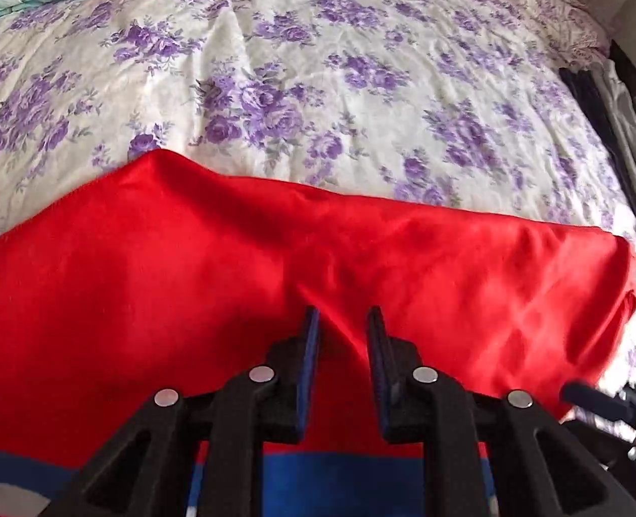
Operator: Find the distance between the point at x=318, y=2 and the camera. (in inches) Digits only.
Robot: 8.4
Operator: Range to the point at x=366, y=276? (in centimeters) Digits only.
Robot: 14.5
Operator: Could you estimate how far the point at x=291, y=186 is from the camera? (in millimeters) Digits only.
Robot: 135
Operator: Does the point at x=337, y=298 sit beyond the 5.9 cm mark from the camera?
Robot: Yes
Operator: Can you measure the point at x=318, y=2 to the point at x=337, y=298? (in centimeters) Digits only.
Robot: 26.4
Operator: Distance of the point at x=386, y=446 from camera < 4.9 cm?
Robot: No
